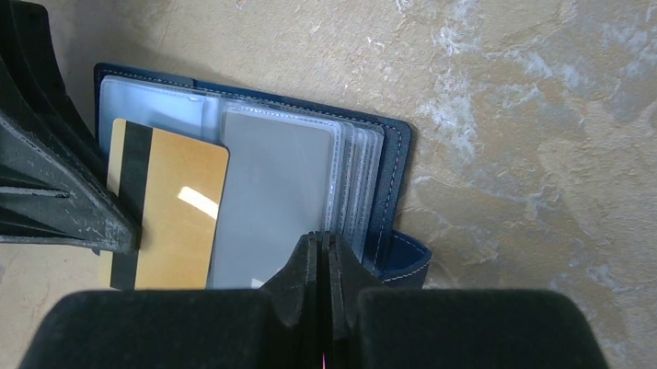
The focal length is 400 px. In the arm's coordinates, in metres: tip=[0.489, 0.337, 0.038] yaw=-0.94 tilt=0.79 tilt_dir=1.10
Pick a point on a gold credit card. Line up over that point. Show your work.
Gold credit card: pixel (167, 167)
Spot straight below the gripper: (329, 221)
Offset right in the picture ~ -0.074 m
Offset up in the picture ~ 0.017 m
Picture right, in the arm's axes = (cos(yaw), sin(yaw)) = (cos(-0.94), sin(-0.94)) = (0.590, -0.808)
Picture up, in the arm's axes = (-sin(yaw), cos(yaw)) = (0.808, 0.590)
Move = offset right * picture right + offset up * picture up = -0.074 * (0.590, -0.808) + 0.017 * (0.808, 0.590) = (-0.030, 0.070) m
Goal = tip + move = (0.489, 0.337) + (-0.030, 0.070) = (0.459, 0.407) m
Length of the move = sqrt((-0.030)**2 + 0.070**2) = 0.076 m
Lined up before the move (within 0.02 m)? 0.076 >= 0.02, so no
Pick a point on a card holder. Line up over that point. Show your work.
Card holder: pixel (395, 256)
Spot straight below the gripper: (329, 221)
Offset right in the picture ~ 0.022 m
Offset up in the picture ~ -0.014 m
Picture right, in the arm's axes = (cos(yaw), sin(yaw)) = (cos(-0.94), sin(-0.94)) = (0.590, -0.808)
Picture up, in the arm's axes = (-sin(yaw), cos(yaw)) = (0.808, 0.590)
Move = offset right * picture right + offset up * picture up = 0.022 * (0.590, -0.808) + (-0.014) * (0.808, 0.590) = (0.002, -0.026) m
Goal = tip + move = (0.489, 0.337) + (0.002, -0.026) = (0.491, 0.311) m
Length of the move = sqrt(0.002**2 + (-0.026)**2) = 0.026 m
Lined up before the move (within 0.02 m)? 0.026 >= 0.02, so no
